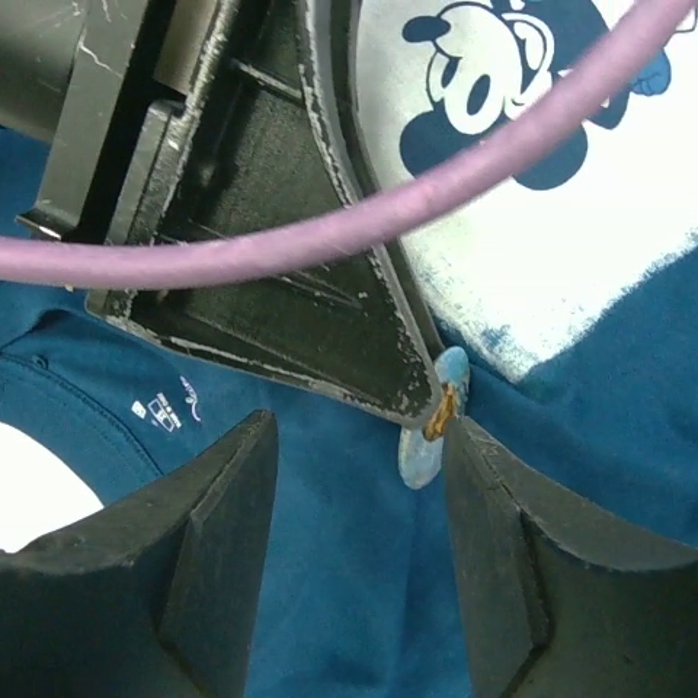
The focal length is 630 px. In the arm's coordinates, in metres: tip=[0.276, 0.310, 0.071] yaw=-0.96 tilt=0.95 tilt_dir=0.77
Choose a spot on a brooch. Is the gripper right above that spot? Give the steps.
Brooch: at (425, 434)
Spot straight below the gripper: (398, 414)
Gap right in the picture ≈ 0.013 m
Gap up in the picture ≈ -0.004 m
Picture right, in the arm's axes = (cos(yaw), sin(yaw)) = (cos(-0.96), sin(-0.96)) = (0.574, -0.819)
Picture up, in the arm's axes = (-sin(yaw), cos(yaw)) = (0.819, 0.574)
Move = gap right × picture right + gap up × picture up = 0.013 × (0.574, -0.819) + (-0.004) × (0.819, 0.574) = (0.004, -0.013) m
Goal = tip + move = (0.276, 0.310) + (0.004, -0.013) = (0.280, 0.297) m
Distance to move = √(0.004² + (-0.013)²) = 0.014 m
Lined up (within 0.02 m)? 0.014 < 0.02, so yes
